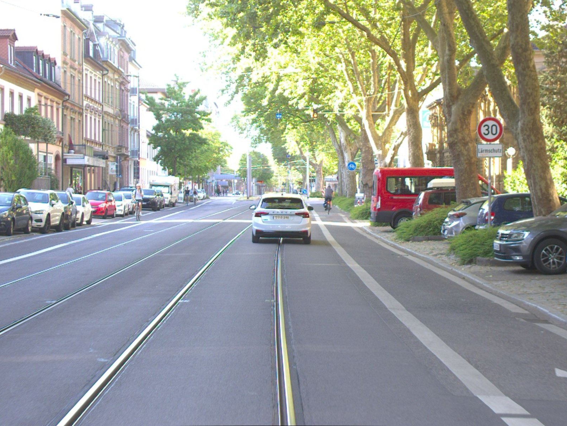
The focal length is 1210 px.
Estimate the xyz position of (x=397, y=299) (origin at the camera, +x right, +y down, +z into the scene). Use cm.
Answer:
(169, 126, 1794)

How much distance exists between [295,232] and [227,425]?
26.1 metres

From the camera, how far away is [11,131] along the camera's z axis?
66609 mm

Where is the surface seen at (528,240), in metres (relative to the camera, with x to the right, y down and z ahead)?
(4.79, 0.54, 23.77)

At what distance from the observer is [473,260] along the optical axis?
88.9 feet

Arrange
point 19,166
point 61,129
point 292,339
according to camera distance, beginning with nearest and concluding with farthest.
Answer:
point 292,339 → point 19,166 → point 61,129

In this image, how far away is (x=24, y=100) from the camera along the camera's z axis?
2838 inches

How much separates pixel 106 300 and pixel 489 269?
10967 millimetres

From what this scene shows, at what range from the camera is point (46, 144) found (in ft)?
259

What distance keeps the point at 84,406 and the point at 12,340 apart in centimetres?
391

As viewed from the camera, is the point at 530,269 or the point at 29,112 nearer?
the point at 530,269

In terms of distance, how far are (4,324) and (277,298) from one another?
177 inches

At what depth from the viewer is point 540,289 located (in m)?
21.0

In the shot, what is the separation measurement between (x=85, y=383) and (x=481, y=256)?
18.0 metres

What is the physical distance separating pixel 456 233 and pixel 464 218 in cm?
57

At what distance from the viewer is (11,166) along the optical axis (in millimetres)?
67182

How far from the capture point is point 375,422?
8.18 metres

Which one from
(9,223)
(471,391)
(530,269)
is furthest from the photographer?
(9,223)

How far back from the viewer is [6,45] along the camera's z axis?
7186 centimetres

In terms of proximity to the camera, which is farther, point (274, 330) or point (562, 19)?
point (562, 19)

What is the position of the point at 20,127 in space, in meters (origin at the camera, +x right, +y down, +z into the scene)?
(-14.48, -4.66, 66.79)

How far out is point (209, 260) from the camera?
85.5 feet

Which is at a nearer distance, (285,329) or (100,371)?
(100,371)
